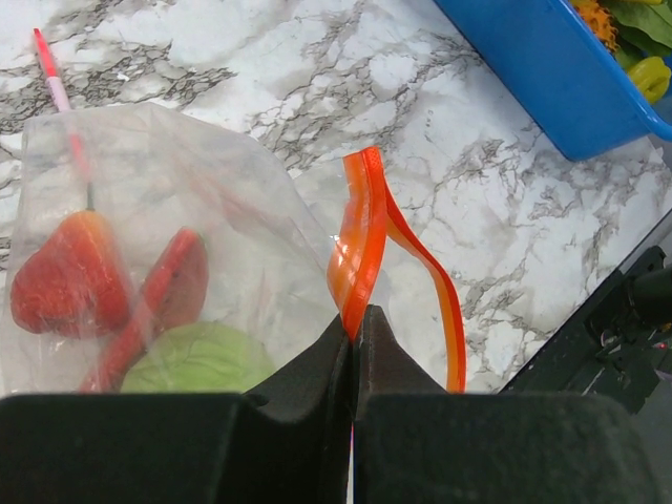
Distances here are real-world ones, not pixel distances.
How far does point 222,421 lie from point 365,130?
0.439 metres

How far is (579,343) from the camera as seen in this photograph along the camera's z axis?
1.519 ft

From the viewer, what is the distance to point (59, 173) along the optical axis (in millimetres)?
338

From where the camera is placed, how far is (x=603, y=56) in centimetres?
43.1

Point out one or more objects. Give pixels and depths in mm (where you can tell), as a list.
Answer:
- pink stick [49,74]: 352 mm
- zipper [362,226]
- red wedge [64,279]: 312 mm

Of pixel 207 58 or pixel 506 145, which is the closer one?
pixel 207 58

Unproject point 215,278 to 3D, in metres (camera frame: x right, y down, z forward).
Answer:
(-0.091, 0.021, 0.360)

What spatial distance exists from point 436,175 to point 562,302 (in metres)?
0.197

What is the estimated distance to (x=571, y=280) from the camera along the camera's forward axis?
491mm

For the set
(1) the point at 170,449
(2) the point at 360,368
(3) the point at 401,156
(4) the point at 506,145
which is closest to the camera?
(1) the point at 170,449

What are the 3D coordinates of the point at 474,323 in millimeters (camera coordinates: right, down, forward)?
(133, 69, 425)

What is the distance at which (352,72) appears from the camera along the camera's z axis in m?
0.470

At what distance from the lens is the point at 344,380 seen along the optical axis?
3.39 inches

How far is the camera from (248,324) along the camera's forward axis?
35.4cm

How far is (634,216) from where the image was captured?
0.576 metres

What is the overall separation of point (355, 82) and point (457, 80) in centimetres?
13.9

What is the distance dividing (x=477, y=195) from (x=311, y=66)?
21.5 cm

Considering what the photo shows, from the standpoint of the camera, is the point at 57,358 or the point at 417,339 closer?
the point at 57,358
